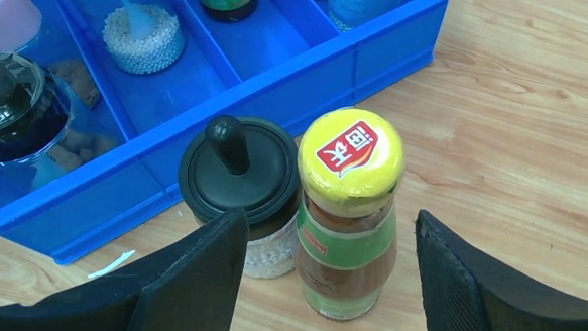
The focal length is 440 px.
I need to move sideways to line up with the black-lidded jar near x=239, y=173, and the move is forty-five millimetres to the left.
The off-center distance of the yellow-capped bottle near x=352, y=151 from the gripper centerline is eight millimetres to the right.
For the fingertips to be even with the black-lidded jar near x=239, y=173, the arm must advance fifty-two millimetres.
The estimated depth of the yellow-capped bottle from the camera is one hundred twenty-nine millimetres.
